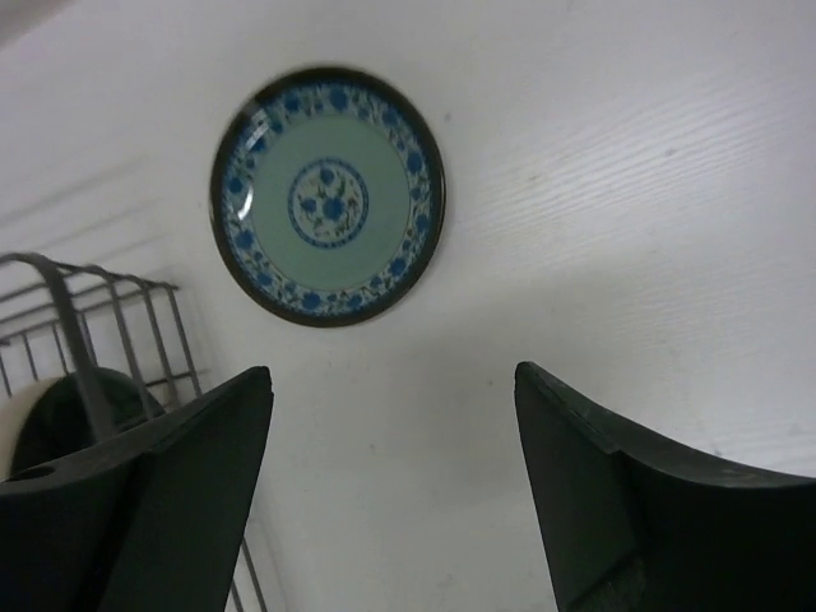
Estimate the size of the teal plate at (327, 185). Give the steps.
True size: about 14.9 cm
Edge pixels: (327, 68), (327, 325)
Size in pixels = 325 - 68 = 257 px
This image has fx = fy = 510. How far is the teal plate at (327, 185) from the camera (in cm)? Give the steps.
Depth = focal length * true size / size in pixels = 510 * 14.9 / 257 = 29.6 cm
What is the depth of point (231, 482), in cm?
11.4
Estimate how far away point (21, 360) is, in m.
0.40
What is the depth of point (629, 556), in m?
0.07
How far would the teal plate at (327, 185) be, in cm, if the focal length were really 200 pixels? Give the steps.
Depth = focal length * true size / size in pixels = 200 * 14.9 / 257 = 11.6 cm
